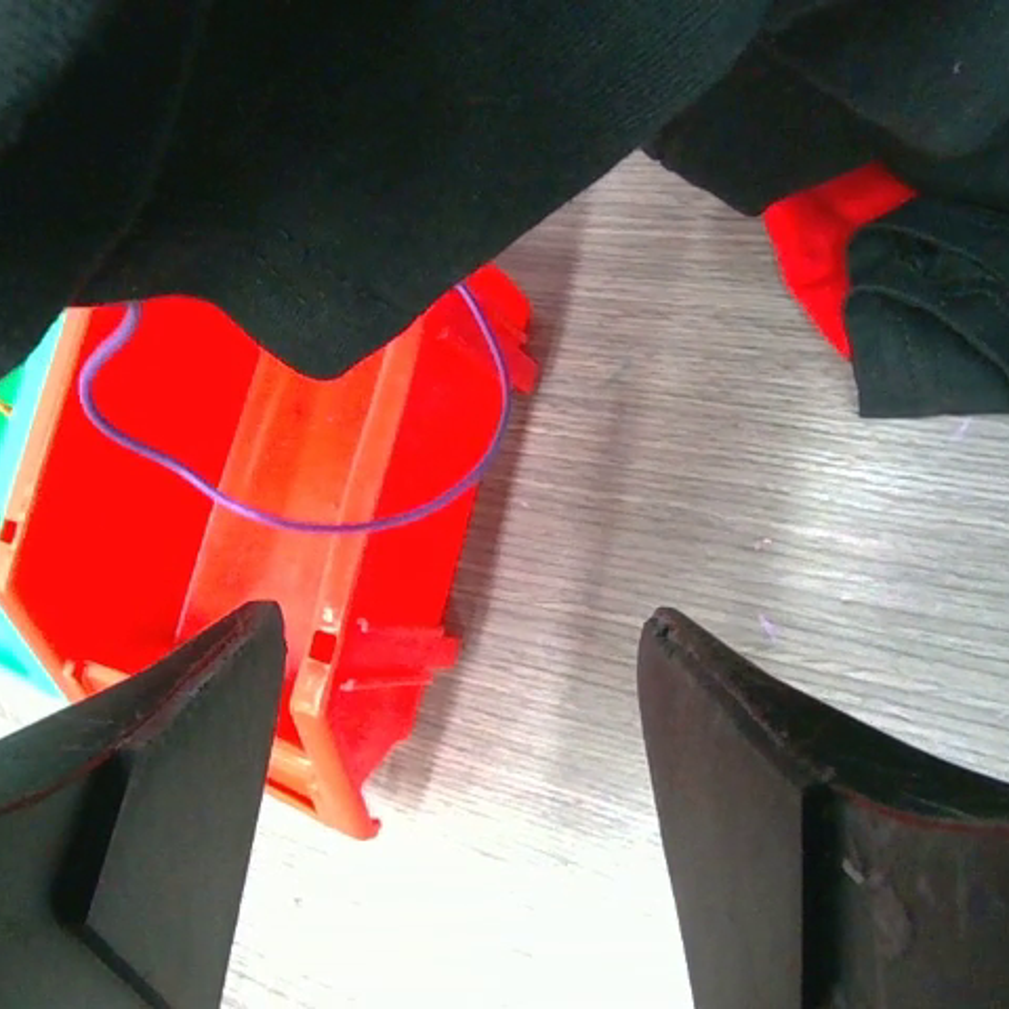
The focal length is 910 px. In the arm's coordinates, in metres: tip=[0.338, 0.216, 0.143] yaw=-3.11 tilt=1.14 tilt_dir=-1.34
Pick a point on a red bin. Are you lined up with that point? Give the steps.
Red bin: at (118, 568)
Where the gripper would land if lowered straight down: (454, 626)
Error right in the image ≈ -0.161 m
Error up in the image ≈ 0.034 m
Image right, in the arm's axes = (cos(yaw), sin(yaw)) = (cos(-3.11), sin(-3.11)) = (-1.000, -0.032)
Image up, in the arm's axes = (-sin(yaw), cos(yaw)) = (0.032, -1.000)
Move = error right × image right + error up × image up = -0.161 × (-1.000, -0.032) + 0.034 × (0.032, -1.000) = (0.162, -0.029) m
New position = tip + move = (0.338, 0.216) + (0.162, -0.029) = (0.500, 0.187) m
Distance to move = √(0.162² + (-0.029)²) = 0.165 m
Lined up (within 0.02 m)? 0.165 ≥ 0.02, so no
